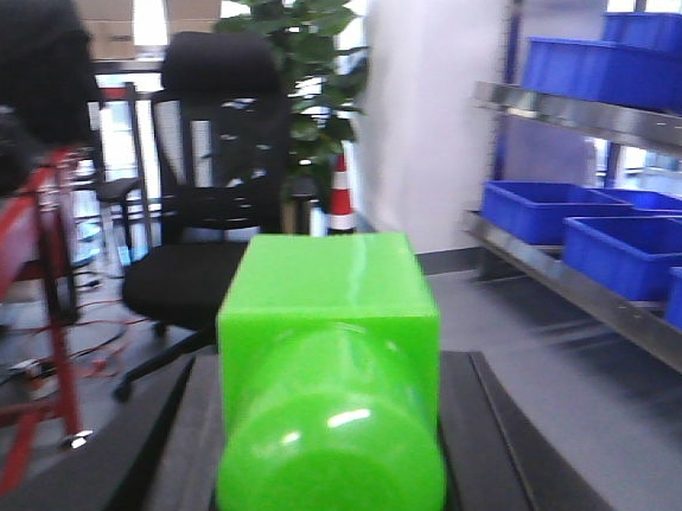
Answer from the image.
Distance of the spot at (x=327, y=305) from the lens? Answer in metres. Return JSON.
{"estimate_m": 0.090}

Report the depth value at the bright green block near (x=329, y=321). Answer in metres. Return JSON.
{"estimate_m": 0.088}

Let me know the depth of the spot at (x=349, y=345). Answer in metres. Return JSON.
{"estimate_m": 0.085}

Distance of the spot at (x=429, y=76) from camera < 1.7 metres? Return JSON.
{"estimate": false}

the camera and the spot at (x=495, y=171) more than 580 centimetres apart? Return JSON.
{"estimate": false}

